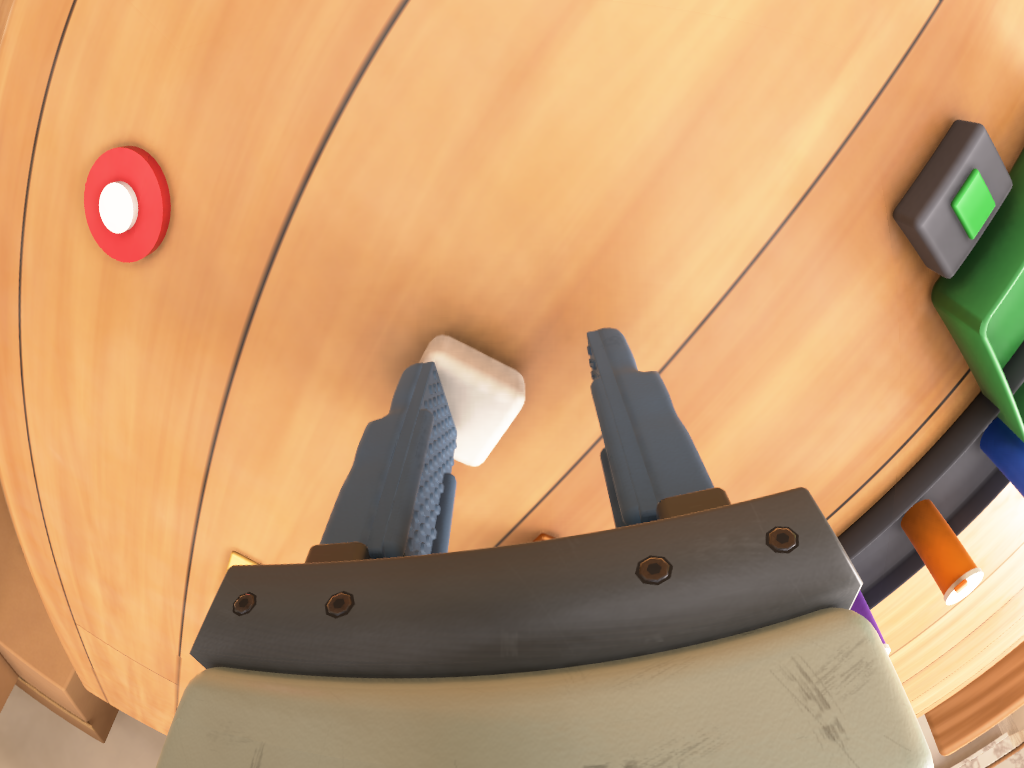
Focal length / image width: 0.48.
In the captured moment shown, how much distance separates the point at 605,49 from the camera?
0.120 m

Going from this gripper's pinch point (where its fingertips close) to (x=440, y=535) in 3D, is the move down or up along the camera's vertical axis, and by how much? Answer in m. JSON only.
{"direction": "down", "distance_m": 0.037}

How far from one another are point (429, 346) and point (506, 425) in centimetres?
3.6

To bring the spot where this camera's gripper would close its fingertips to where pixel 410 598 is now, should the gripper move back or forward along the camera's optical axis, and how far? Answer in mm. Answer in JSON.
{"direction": "back", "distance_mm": 92}

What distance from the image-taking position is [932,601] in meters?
0.276

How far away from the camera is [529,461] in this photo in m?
0.198

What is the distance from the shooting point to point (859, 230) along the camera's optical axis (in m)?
0.143

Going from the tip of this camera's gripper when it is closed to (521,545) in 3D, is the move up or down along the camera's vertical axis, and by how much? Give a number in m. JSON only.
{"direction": "down", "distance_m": 0.022}

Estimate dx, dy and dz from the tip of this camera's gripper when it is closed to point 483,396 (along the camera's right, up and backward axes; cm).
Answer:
(-1.1, -0.4, -0.2)

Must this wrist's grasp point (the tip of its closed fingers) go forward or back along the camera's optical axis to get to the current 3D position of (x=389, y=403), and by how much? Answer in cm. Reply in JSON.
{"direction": "forward", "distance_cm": 3.2}

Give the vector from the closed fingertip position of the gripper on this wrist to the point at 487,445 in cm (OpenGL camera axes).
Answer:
(-1.0, -2.0, -1.2)

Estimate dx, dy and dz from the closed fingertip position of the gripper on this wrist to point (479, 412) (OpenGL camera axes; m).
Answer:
(-0.012, -0.009, -0.005)

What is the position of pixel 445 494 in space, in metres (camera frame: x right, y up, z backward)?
(-0.018, -0.030, -0.129)

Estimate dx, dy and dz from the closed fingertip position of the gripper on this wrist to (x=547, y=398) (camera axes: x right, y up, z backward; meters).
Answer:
(0.011, -0.005, -0.029)

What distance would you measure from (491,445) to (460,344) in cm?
3.6

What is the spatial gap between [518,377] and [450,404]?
0.99 inches

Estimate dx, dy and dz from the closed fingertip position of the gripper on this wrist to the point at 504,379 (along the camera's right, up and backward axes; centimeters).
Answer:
(-0.4, 0.2, -0.6)

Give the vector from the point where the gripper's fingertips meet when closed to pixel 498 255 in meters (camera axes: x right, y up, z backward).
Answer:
(-0.006, 0.042, -0.001)

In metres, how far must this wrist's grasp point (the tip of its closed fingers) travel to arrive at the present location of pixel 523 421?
0.037

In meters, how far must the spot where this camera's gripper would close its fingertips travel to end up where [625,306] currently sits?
0.046
